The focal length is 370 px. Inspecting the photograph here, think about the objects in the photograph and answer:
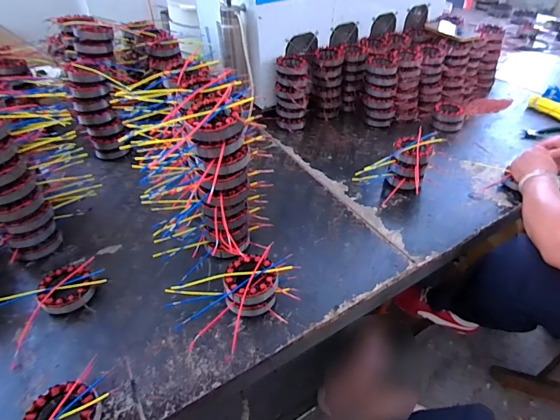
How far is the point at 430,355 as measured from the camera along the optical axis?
3.692 feet

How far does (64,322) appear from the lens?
62.1 centimetres

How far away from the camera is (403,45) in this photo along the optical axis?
1108 mm

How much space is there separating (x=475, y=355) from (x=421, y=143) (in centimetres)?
71.8

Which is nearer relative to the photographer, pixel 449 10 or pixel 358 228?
pixel 358 228

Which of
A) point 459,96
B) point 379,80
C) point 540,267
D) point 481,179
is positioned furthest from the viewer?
point 459,96

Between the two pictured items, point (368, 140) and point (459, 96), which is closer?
point (368, 140)

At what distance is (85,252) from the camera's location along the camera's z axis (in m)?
0.760

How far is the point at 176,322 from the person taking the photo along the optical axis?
608 millimetres

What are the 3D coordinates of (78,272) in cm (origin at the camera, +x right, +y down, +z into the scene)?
(-35.8, 11.0, 66.2)

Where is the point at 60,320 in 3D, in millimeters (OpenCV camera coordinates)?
(-364, 184, 619)

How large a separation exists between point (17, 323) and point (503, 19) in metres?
2.262

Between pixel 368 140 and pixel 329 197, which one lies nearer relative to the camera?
pixel 329 197

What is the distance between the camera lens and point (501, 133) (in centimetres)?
105.0

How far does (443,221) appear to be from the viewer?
0.768m

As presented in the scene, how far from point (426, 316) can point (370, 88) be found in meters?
0.663

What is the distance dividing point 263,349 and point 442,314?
0.659 m

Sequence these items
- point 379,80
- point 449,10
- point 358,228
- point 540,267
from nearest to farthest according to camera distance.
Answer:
point 540,267 < point 358,228 < point 379,80 < point 449,10

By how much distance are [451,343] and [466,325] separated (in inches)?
7.64

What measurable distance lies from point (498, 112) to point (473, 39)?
23.5 cm

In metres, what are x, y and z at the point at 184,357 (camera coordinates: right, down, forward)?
(-0.145, 0.226, 0.564)

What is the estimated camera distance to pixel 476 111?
114.0 cm

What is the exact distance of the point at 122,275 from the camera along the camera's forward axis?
677mm
